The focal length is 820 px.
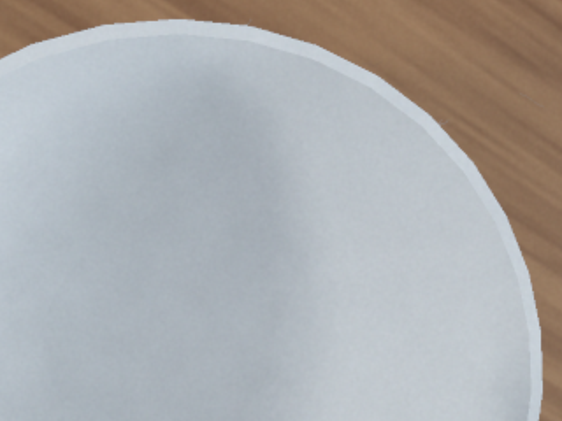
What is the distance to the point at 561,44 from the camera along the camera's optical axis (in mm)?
268

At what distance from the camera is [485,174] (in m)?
0.267

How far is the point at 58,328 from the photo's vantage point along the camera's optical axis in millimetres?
237

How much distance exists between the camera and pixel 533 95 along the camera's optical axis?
0.878 ft

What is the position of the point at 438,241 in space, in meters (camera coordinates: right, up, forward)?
(0.041, -0.008, 0.218)

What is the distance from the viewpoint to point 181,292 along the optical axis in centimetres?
24.4

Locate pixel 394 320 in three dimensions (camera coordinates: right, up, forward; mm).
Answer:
(33, -32, 238)

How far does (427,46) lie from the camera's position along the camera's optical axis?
25.8 centimetres

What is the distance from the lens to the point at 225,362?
0.250 m

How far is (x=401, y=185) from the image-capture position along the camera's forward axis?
0.215 m

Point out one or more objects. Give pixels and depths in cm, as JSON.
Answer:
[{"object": "bowl", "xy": [165, 363], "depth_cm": 24.6}]
